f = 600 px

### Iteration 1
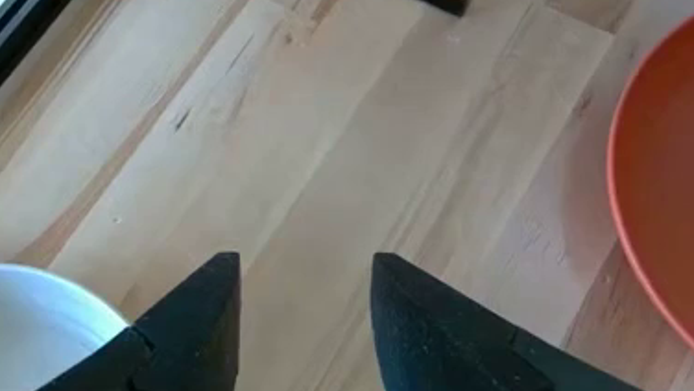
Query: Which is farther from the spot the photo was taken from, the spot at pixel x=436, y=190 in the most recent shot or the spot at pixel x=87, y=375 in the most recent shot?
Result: My answer is the spot at pixel x=436, y=190 in the most recent shot.

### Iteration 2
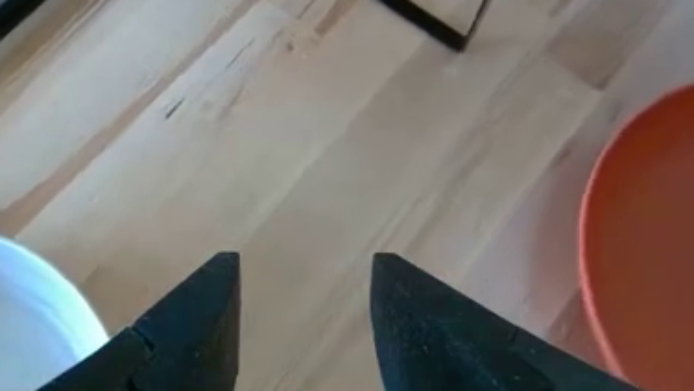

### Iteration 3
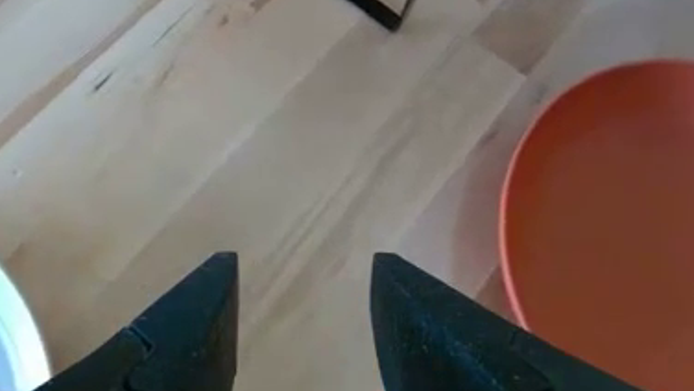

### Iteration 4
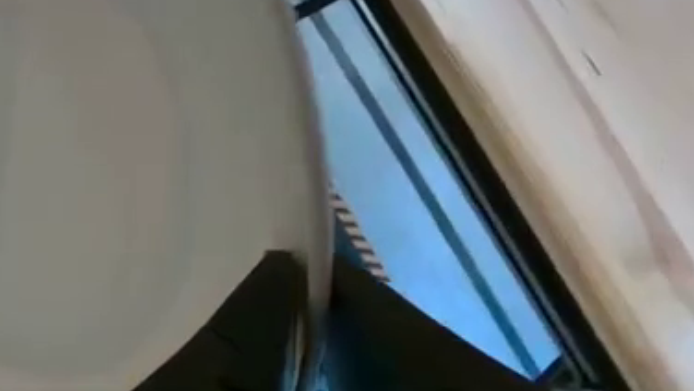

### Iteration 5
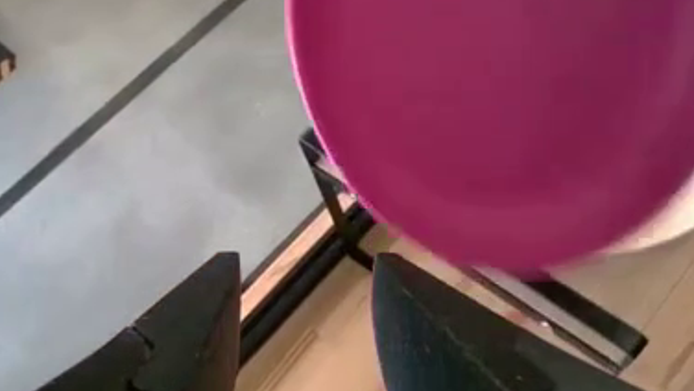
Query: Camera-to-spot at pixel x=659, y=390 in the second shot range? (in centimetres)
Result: It's 28.0 centimeters away.
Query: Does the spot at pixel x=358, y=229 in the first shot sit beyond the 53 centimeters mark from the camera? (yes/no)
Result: No.
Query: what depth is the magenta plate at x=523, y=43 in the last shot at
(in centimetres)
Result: Looks like 24.6 centimeters.
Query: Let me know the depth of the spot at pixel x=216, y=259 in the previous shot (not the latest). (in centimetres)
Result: 11.8 centimeters.
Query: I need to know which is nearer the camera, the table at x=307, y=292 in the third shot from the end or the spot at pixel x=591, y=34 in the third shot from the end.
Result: The nearer one is the table at x=307, y=292 in the third shot from the end.
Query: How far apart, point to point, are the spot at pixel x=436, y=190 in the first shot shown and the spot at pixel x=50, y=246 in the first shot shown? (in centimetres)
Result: That's roughly 19.9 centimeters.
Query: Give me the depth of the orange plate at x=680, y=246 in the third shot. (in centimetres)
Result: 32.2 centimeters from the camera.
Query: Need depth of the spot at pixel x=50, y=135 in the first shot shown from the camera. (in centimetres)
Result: About 31.2 centimeters.
